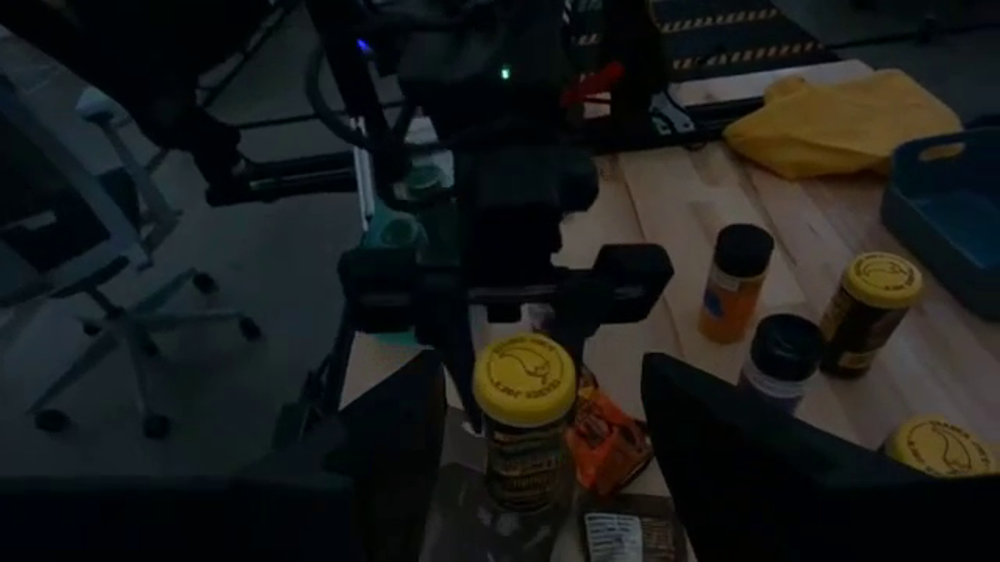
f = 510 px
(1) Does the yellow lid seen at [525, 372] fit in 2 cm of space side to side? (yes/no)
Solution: no
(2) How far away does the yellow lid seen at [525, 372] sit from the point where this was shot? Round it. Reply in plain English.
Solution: The distance from the camera to the yellow lid seen at [525, 372] is 24 cm.
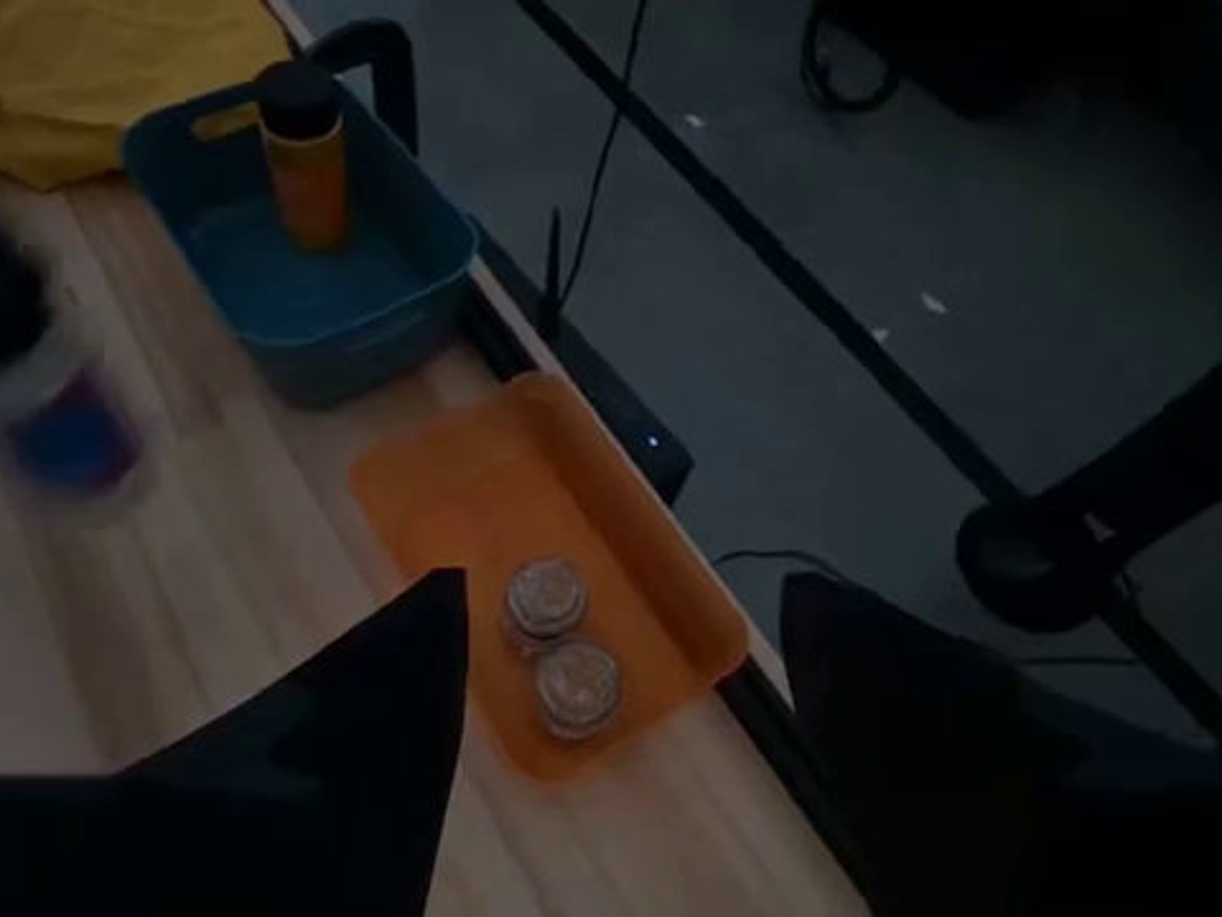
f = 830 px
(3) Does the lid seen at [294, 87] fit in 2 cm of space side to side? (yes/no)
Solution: no
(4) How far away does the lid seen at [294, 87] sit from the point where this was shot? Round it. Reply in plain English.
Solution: The distance from the camera to the lid seen at [294, 87] is 47 cm.
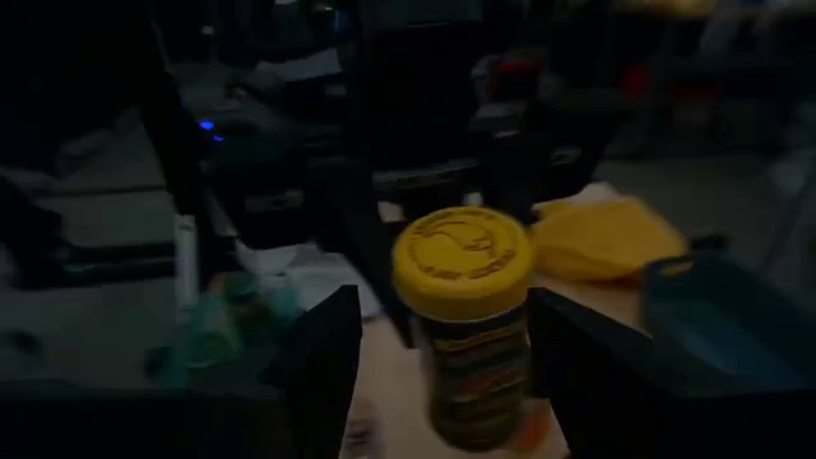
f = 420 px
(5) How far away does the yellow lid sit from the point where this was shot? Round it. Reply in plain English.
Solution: The distance from the camera to the yellow lid is 13 cm.
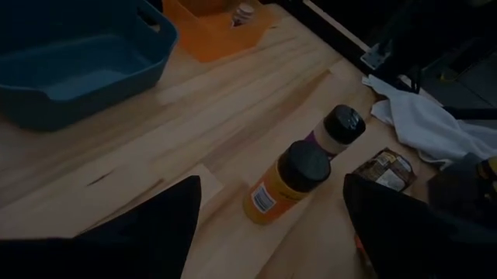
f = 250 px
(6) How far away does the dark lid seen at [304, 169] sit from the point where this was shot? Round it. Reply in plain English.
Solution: The distance from the camera to the dark lid seen at [304, 169] is 23 cm.
